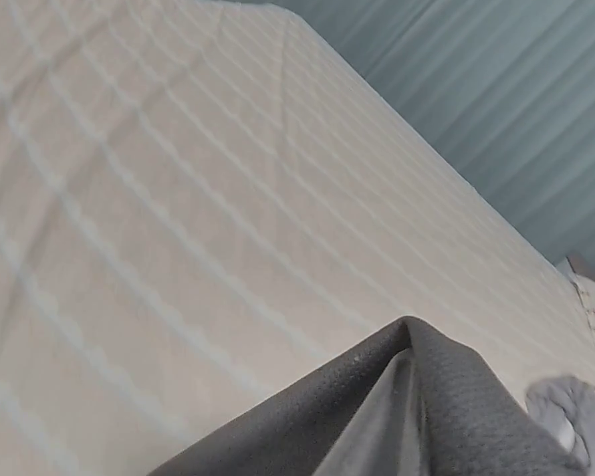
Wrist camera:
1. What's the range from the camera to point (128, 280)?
Approx. 337 millimeters.
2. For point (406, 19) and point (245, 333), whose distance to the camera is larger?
Point (406, 19).
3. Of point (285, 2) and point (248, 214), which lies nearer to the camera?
Point (248, 214).
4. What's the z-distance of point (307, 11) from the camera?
Approx. 1368 millimeters.
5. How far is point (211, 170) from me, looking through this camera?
Approx. 477 millimeters.
